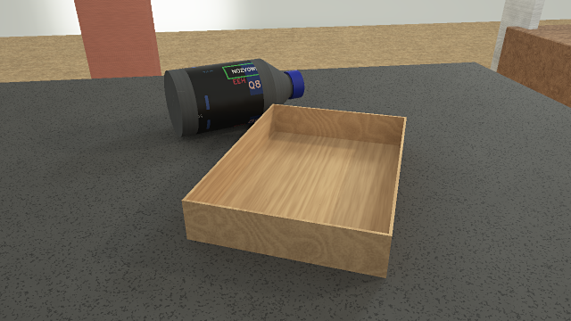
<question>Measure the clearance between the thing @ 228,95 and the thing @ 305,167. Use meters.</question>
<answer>Approximately 0.006 m</answer>
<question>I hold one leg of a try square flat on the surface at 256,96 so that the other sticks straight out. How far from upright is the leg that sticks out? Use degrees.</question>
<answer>Approximately 81°</answer>
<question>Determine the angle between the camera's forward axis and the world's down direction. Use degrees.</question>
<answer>Approximately 62°</answer>
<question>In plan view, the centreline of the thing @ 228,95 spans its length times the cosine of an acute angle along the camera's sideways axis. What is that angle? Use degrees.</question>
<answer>Approximately 27°</answer>
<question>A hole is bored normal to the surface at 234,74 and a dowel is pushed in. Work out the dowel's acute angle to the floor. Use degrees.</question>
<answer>Approximately 55°</answer>
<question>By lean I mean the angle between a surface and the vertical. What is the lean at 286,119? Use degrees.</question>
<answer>Approximately 0°</answer>
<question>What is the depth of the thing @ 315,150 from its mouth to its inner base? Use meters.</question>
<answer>Approximately 0.028 m</answer>
